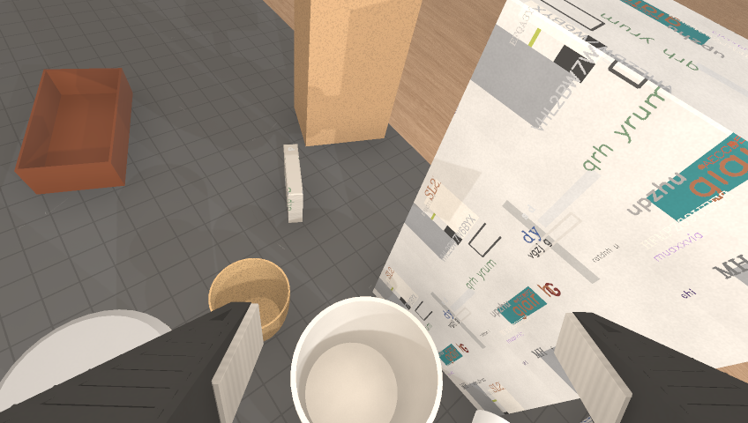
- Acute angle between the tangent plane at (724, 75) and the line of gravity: 90°
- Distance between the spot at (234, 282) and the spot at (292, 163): 11.2 centimetres
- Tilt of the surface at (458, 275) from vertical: 0°
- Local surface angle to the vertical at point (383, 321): 4°
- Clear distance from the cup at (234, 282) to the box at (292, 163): 6.5 centimetres
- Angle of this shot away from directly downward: 36°
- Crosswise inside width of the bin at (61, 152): 6.1 centimetres
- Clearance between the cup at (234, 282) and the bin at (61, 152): 15.1 centimetres
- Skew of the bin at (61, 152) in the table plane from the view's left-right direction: 74°
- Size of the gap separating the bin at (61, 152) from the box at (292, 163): 13.9 centimetres
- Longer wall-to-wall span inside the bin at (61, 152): 12.3 centimetres
